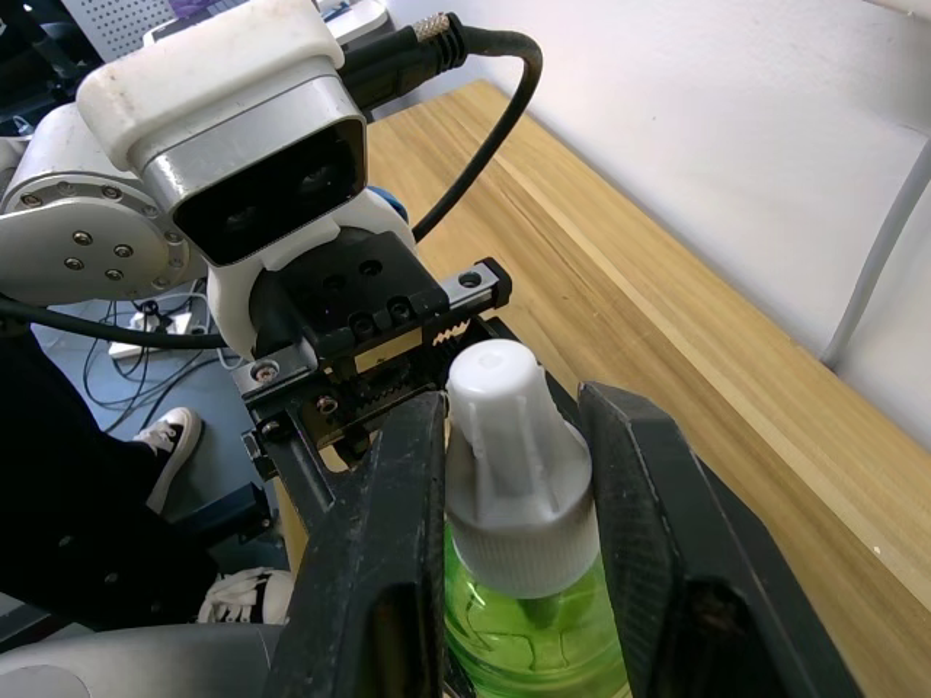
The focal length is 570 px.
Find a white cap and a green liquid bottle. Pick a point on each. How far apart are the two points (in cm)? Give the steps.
White cap: pixel (518, 466), depth ≈ 8.6 cm
Green liquid bottle: pixel (531, 633), depth ≈ 10.4 cm
Offset in the image plane ≈ 3.4 cm
Depth offset = 10.4 − 8.6 = 1.8 cm
Straight-line distance = √(offset in the image plane² + depth offset²) = √(3.4² + 1.8²) = 3.8 cm
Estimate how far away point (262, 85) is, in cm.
9.3
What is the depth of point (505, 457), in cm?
8.6
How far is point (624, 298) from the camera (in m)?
0.341
